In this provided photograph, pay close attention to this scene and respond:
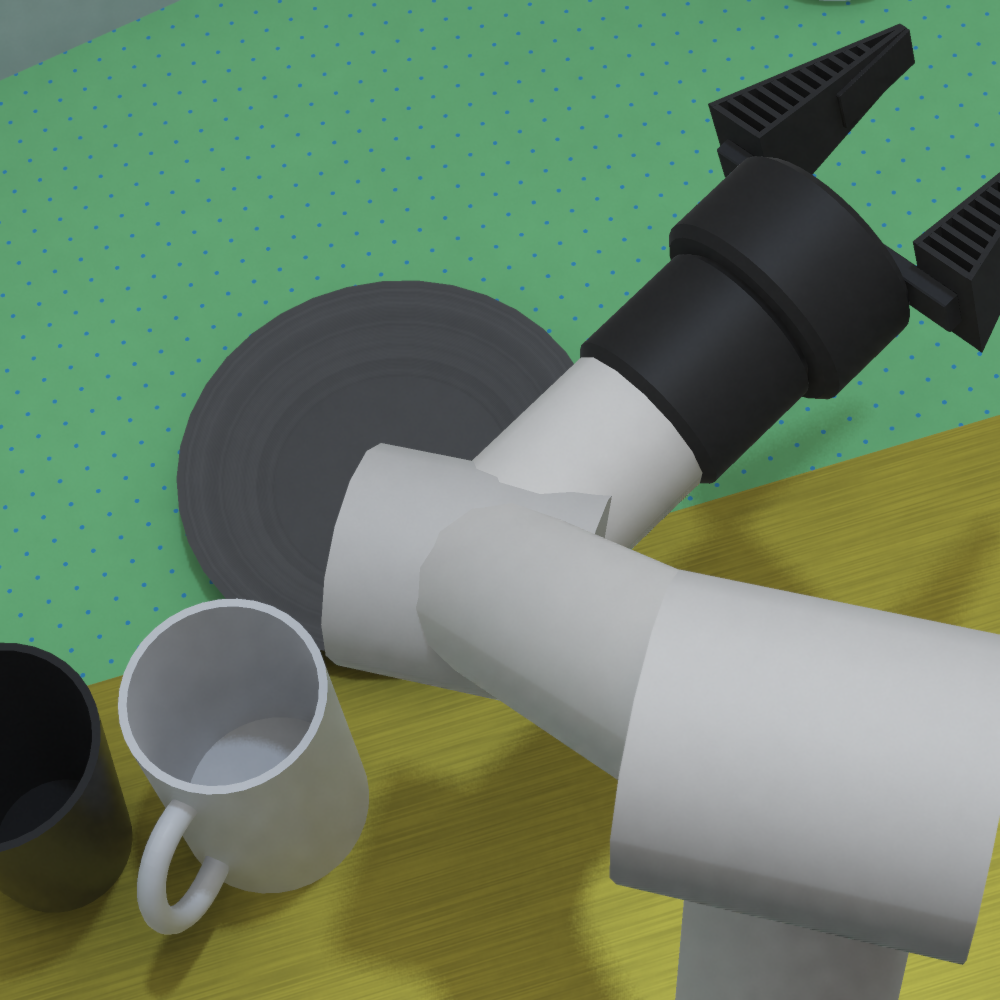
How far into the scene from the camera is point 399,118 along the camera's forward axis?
3.368ft

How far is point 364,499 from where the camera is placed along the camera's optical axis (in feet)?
2.163

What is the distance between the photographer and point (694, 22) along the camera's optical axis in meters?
1.038

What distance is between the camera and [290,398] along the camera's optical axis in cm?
95.2

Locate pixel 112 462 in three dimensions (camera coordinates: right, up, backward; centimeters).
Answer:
(-16.2, 1.6, -95.5)

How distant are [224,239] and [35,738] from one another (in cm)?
25.7

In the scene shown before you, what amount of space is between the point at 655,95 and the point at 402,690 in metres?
0.305

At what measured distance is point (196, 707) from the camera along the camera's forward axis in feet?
2.802

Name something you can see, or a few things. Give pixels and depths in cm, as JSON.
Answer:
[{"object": "mug", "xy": [234, 727], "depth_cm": 88.6}]

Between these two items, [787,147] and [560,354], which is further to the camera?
[560,354]

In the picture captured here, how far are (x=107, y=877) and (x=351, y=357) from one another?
9.52 inches

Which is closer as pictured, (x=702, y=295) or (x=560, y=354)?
(x=702, y=295)

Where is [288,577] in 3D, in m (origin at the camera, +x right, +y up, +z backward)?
(-0.084, -0.031, -0.910)

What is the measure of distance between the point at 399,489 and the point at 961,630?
22.8 cm

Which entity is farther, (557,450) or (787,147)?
(787,147)

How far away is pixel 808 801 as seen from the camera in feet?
1.461

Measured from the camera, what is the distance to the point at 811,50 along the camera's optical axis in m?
1.025

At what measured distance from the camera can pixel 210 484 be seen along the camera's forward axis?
927 millimetres
